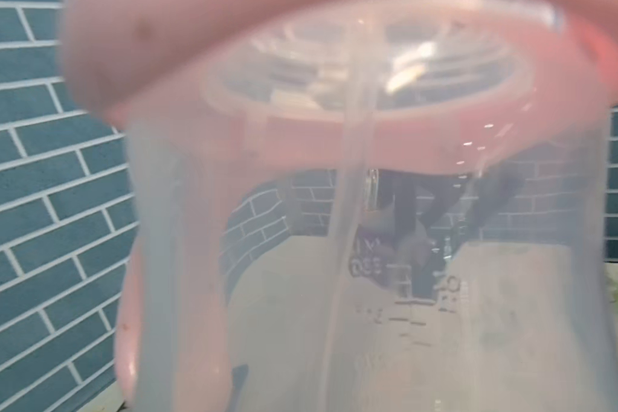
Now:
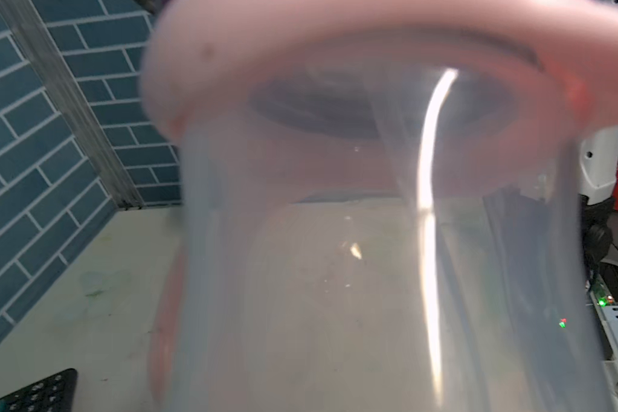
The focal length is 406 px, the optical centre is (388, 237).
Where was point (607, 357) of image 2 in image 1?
out of view
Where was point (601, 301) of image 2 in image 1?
out of view
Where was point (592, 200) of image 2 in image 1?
out of view
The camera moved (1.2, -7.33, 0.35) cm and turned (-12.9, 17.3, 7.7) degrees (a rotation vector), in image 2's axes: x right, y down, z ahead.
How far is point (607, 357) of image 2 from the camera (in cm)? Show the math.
Same point in image 1: out of view, so can't triangulate
Estimated depth ≈ 43.2 cm
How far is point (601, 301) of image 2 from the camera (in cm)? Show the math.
Same point in image 1: out of view, so can't triangulate
Estimated depth ≈ 48.6 cm
